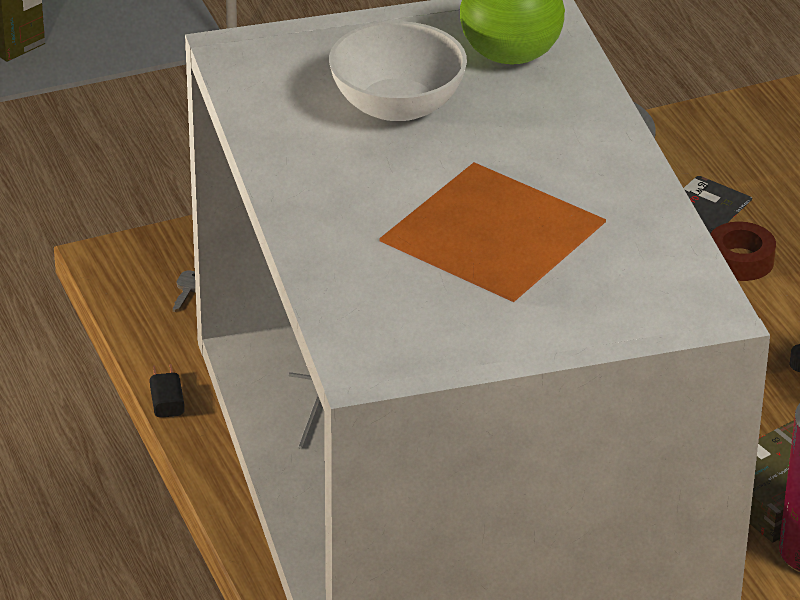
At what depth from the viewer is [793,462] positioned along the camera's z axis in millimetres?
2092

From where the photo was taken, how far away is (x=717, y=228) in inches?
95.70

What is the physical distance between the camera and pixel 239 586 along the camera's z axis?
2.126 metres

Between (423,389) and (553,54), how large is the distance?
38.5 centimetres

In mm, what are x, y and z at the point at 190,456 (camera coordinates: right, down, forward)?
(-156, 116, 2235)

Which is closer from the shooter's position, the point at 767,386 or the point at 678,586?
the point at 678,586

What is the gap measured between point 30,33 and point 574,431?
217.7cm

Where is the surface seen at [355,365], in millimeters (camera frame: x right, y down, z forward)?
(-28, 41, 1871)

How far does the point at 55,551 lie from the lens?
10.582ft

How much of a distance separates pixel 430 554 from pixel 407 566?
0.055 ft

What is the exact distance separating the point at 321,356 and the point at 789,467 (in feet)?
1.319

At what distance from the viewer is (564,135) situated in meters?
2.068

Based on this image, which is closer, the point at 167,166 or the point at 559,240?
the point at 559,240

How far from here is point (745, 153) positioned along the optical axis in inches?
100.23

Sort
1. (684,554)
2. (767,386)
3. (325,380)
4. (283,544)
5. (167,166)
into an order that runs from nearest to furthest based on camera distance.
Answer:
(325,380), (684,554), (283,544), (767,386), (167,166)

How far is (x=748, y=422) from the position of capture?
194.0 cm

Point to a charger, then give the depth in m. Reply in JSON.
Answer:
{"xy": [166, 394], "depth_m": 2.265}

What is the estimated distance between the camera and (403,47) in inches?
83.25

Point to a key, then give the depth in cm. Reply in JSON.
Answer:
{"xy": [186, 286], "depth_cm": 239.0}
